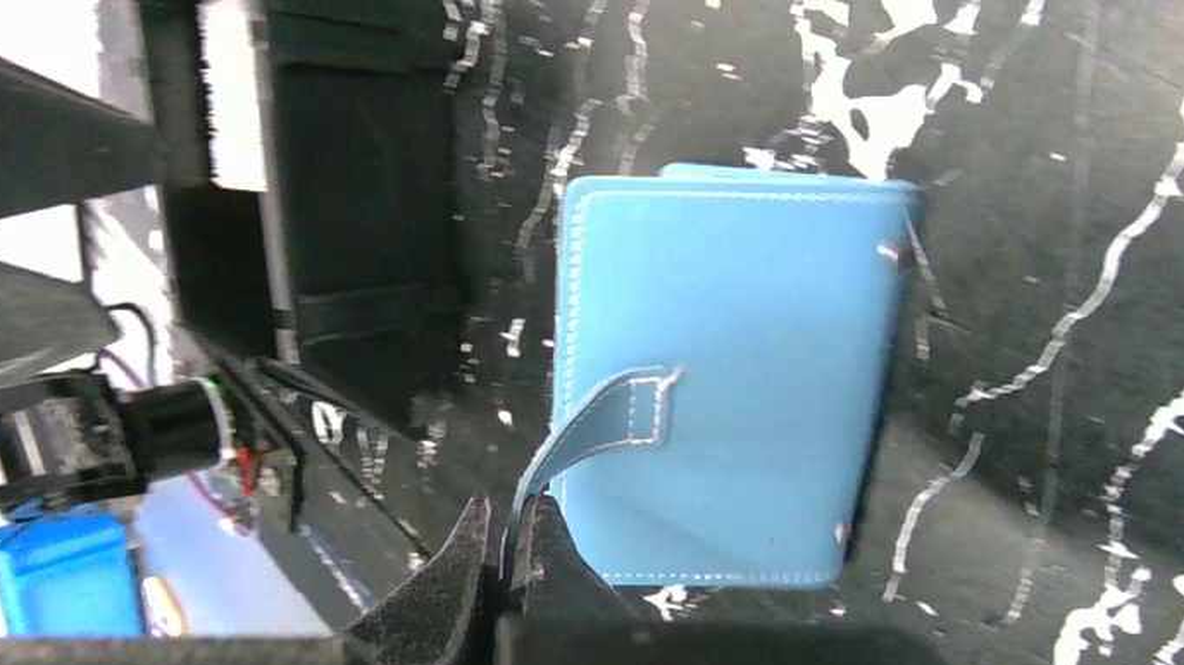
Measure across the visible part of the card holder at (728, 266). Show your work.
Physical size: about 8.0 cm
Edges: (556, 352), (881, 403)
Size in the image = sqrt((881 - 556)^2 + (403 - 352)^2) = 329 px
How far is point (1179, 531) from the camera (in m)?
0.155
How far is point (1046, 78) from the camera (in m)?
0.154
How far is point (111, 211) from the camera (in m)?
0.631
